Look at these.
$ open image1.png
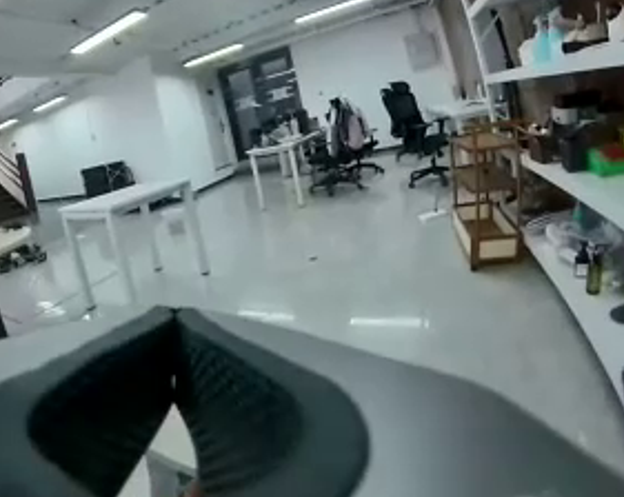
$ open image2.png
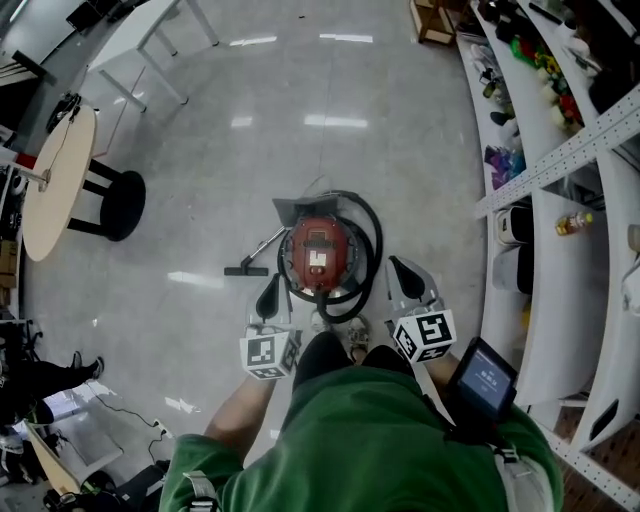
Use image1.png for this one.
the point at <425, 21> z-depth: 4.6 m.
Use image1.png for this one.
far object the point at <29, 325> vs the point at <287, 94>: The point at <287, 94>.
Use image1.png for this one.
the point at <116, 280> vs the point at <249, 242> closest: The point at <116, 280>.
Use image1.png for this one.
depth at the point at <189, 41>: 4.2 m.
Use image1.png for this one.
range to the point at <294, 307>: 2.0 m.
